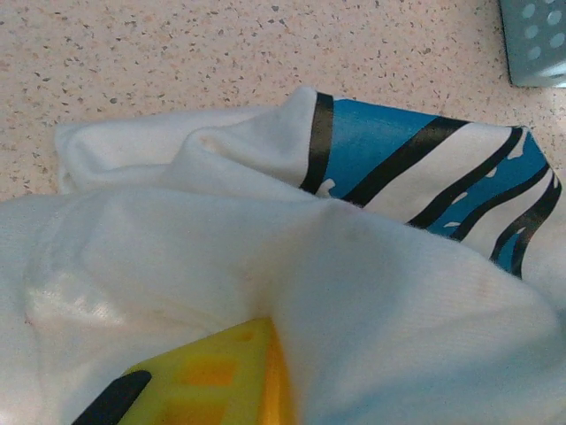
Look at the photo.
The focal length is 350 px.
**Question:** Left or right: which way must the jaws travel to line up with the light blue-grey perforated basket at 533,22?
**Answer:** right

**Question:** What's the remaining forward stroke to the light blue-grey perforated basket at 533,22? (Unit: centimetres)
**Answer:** about 19.9 cm

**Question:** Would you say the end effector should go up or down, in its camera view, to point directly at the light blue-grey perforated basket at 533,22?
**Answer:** up

